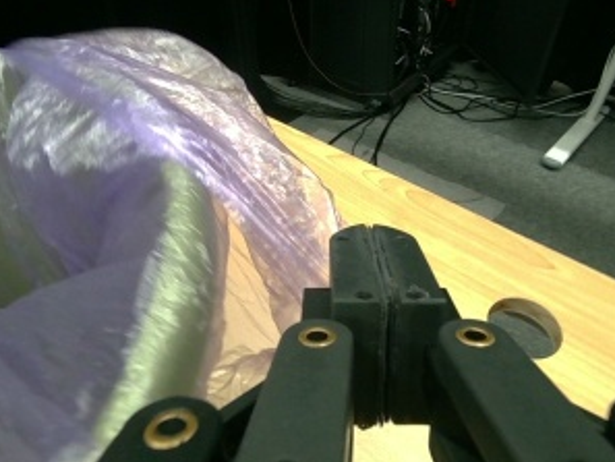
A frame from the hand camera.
Question: Note to self: check how much farther point (458,65) is from the camera than point (361,15). Answer in feet. Leave out the unit.
Answer: 1.9

Question: What is the true 3D distance from point (404,102) to point (361,15)? Answer in feet. Leave out the unit.
Answer: 1.5

Question: Say the depth of point (454,129). Answer in feet. Leave out the unit.
Answer: 5.4

Question: Along the viewing direction, how far away is point (485,114)? Answer in feet. Leave out the unit.
Answer: 5.7

Question: Estimate the true distance between point (454,129) and point (458,65). Answer in feet. Leave out the unit.
Answer: 1.7

